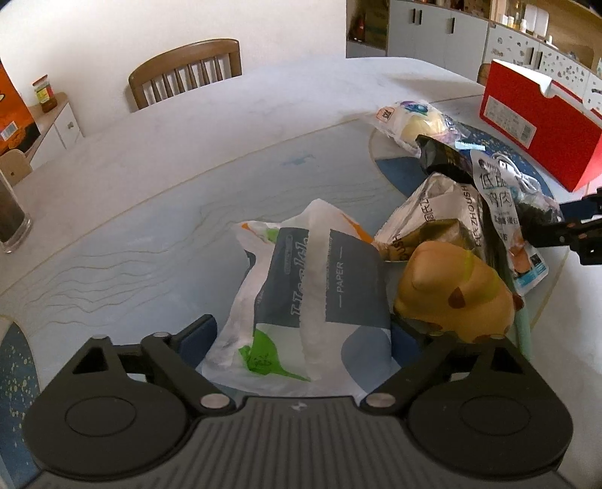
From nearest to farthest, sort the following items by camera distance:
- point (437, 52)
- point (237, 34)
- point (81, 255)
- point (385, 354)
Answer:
1. point (385, 354)
2. point (81, 255)
3. point (237, 34)
4. point (437, 52)

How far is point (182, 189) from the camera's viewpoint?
0.865 ft

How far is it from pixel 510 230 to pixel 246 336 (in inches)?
7.17

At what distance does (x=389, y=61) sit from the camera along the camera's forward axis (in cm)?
56.3

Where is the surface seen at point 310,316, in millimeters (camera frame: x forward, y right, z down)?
(119, 5, 29)

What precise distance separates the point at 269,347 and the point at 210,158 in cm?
24.8

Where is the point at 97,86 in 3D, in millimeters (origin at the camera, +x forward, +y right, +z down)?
(743, -788, -640)

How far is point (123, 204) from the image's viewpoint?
0.257 metres

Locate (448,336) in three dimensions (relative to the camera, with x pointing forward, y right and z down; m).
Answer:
(0.088, 0.054, 0.031)

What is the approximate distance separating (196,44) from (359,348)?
1126 millimetres

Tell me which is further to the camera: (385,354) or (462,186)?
(462,186)

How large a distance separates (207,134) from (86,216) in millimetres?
185

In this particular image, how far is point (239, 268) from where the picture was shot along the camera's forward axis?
201 mm

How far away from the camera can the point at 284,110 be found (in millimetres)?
366

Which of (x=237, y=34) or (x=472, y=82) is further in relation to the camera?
(x=237, y=34)

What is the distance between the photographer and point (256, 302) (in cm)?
12.2

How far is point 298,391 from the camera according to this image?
110 millimetres

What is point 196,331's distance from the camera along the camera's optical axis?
0.114m

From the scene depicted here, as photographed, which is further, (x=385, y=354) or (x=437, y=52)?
(x=437, y=52)

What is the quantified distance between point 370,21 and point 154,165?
325.4cm

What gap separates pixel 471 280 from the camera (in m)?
0.128

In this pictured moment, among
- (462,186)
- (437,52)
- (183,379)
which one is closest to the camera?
(183,379)

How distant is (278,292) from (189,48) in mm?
1080
